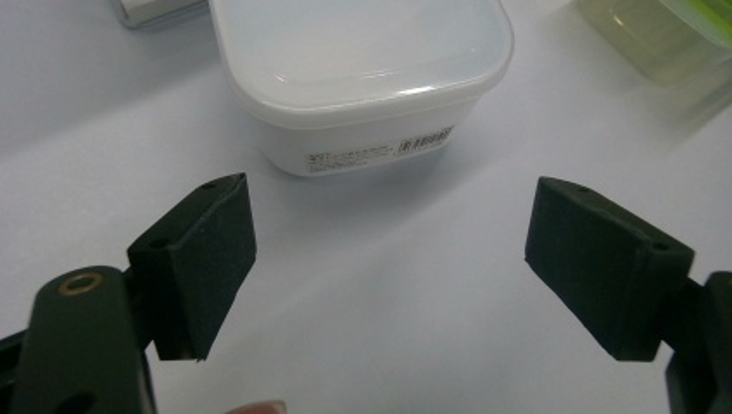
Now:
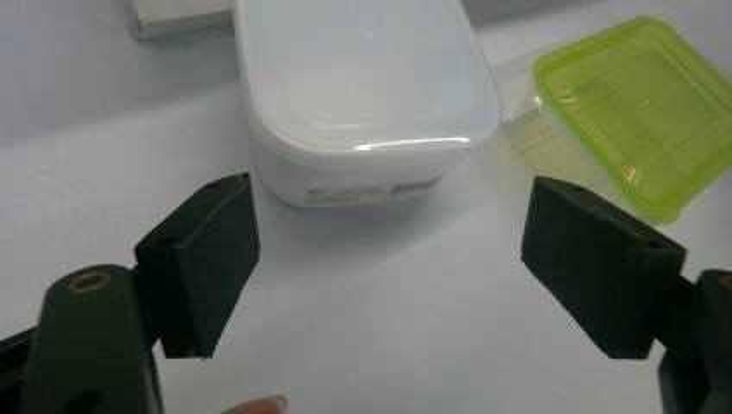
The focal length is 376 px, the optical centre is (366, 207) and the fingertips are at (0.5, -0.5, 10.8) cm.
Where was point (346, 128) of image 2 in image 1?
[336, 83]
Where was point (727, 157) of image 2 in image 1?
out of view
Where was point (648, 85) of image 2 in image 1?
out of view
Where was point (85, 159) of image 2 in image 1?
[91, 155]
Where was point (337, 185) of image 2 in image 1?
[338, 147]
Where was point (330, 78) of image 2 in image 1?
[314, 31]
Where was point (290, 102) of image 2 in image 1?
[272, 64]
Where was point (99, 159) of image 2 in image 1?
[104, 153]
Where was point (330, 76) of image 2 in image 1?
[314, 29]
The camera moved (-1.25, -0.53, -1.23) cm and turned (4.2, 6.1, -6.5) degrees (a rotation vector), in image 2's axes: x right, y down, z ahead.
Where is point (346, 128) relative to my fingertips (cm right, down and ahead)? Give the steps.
Match in image 1: (336, 83)
Lens distortion: small
Without the rotation = (336, 83) rotated by (-4.2, -6.1, 6.5) degrees = (309, 107)
Shift in x = 309 - 346 = -37 px
Pixels from centre = 309 - 366 = -57 px
Depth = (focal length · move right - pixels from centre · move ahead) / shift = (376 · (-1.25) - (-57) · (-1.23)) / (-37) = (-470 - 70.11) / (-37) = -540.11 / (-37) = 14.6 cm
Right of the camera = (x - centre x) · depth / focal length = (346 - 366) · 14.6 / 376 = -0.8 cm
Down from the camera = (y - centre y) · depth / focal length = (128 - 207) · 14.6 / 376 = -3.1 cm
From the fingertips = (right, down, depth) - fingertips = (-0.8, -3.1, 14.6) - (0.5, -0.5, 10.8) = (-1.3, -2.6, 3.8) cm
Between the fingers? no
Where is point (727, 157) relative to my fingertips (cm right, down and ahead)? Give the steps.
Match in image 1: out of view, so can't triangulate
Depth ≈ 21.9 cm
Right of the camera ≈ 21.3 cm
Down from the camera ≈ -2.9 cm
From the fingertips = (right, down, depth) - fingertips = (21.3, -2.9, 21.9) - (0.5, -0.5, 10.8) = (20.8, -2.4, 11.1) cm
Between the fingers? no
